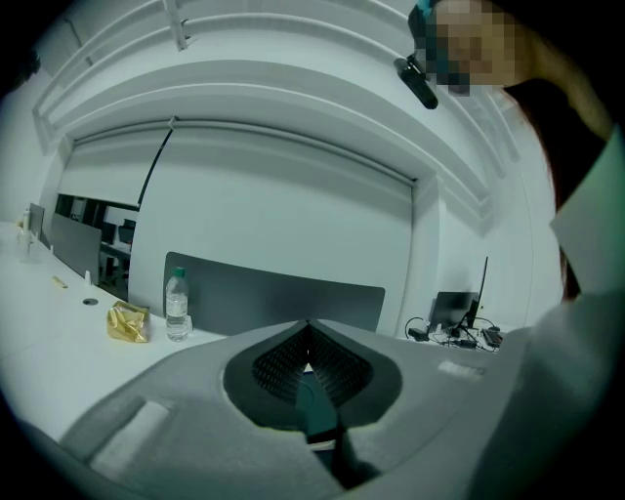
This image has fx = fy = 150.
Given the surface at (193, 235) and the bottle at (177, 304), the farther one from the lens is the surface at (193, 235).
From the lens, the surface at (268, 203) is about 73.7 cm away.
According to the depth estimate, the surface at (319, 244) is 79.0 cm from the camera.
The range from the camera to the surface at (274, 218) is 74.2 cm.
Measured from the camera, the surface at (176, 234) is 61.9 cm away.
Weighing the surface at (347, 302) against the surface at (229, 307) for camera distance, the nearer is the surface at (229, 307).
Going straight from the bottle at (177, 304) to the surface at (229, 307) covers 16.2 cm.
